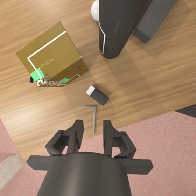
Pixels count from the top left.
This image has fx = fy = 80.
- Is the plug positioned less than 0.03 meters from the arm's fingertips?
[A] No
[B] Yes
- [A] No
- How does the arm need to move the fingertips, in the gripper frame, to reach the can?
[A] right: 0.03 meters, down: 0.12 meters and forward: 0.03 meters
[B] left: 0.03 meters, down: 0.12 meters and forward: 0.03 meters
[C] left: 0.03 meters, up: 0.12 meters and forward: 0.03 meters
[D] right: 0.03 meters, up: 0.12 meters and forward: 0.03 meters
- [D] right: 0.03 meters, up: 0.12 meters and forward: 0.03 meters
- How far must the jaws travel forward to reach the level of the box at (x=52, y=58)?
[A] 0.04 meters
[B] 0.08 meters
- [A] 0.04 meters
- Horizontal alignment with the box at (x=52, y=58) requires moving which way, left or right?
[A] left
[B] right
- [A] left
